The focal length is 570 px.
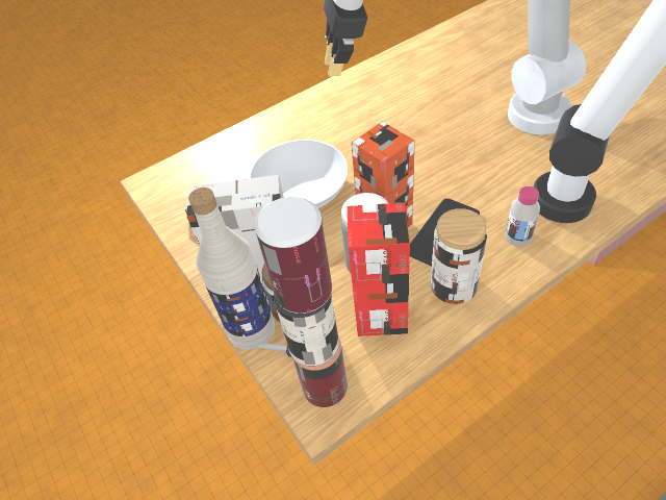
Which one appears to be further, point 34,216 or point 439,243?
point 34,216

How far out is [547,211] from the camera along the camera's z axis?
3.215ft

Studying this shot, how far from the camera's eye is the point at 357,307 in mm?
818

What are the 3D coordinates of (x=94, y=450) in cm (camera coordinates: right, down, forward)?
(-67.2, 56.4, 159.4)

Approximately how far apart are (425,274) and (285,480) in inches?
32.97

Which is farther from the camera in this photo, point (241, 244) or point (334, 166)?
point (334, 166)

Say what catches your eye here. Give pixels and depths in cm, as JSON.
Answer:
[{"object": "box", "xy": [379, 267], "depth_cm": 74.4}, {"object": "bowl", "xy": [304, 169], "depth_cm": 112.3}, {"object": "bottle", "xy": [522, 217], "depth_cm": 90.9}]

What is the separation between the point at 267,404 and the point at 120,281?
2.397ft

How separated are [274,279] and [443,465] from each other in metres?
1.099

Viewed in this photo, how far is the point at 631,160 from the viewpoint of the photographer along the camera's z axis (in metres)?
1.068

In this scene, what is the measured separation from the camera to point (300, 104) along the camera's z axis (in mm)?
1271

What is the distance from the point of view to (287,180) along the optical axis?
1.111m

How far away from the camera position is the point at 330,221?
1.039m

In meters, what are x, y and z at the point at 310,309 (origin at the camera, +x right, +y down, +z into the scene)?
(-0.024, 0.065, 0.618)

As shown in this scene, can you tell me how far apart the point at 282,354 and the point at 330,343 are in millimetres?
200

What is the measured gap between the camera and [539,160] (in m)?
1.090

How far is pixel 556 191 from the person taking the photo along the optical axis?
0.968m

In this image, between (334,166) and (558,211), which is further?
(334,166)
